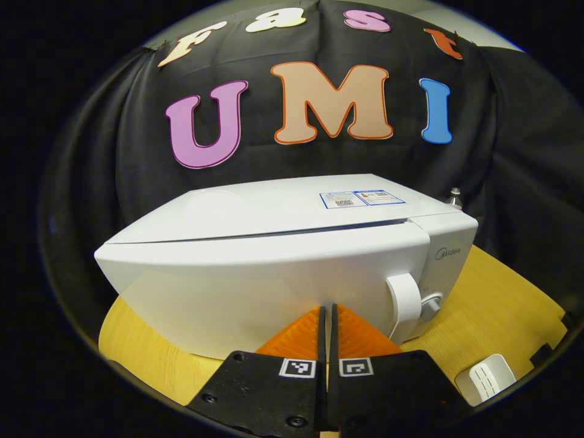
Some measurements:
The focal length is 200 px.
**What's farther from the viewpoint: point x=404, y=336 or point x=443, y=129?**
Point x=443, y=129 is deeper.

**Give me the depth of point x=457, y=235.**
Somewhere near 116mm.

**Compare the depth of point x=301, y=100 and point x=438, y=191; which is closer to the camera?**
Point x=301, y=100 is closest.

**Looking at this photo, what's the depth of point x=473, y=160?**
467mm or so.

